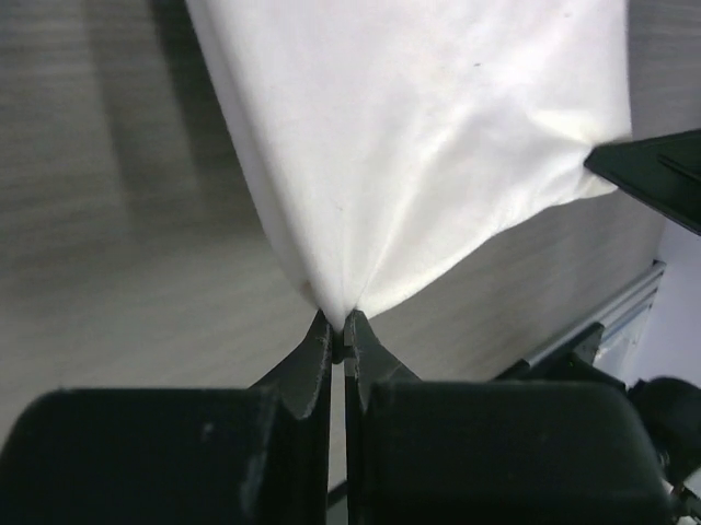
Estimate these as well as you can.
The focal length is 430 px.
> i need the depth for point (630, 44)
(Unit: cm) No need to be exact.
34 centimeters, roughly.
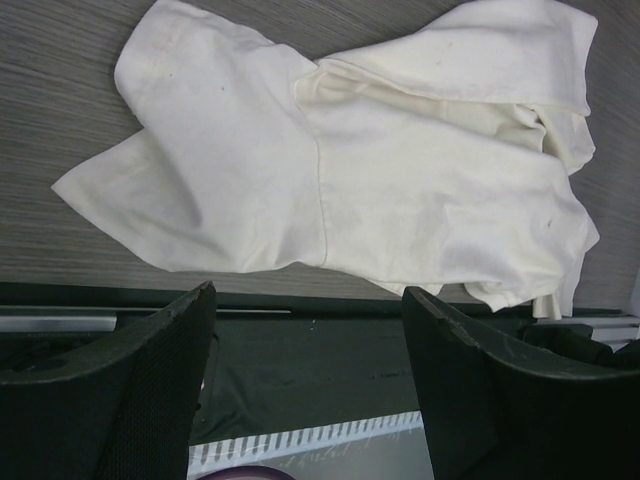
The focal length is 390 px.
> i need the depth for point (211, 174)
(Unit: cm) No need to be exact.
25 centimeters, roughly.
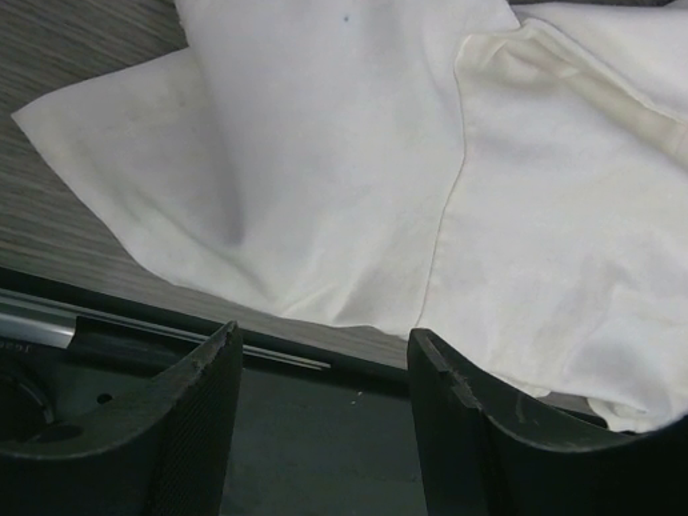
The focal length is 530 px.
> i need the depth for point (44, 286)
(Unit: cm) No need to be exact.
21 centimeters, roughly.
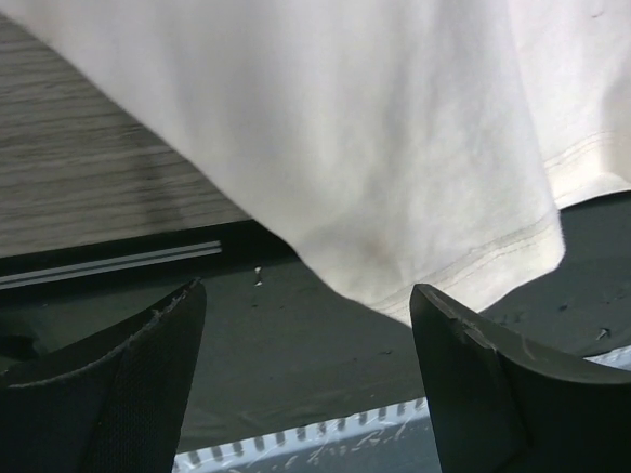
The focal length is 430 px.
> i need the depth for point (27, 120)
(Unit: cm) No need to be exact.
12 centimeters, roughly.
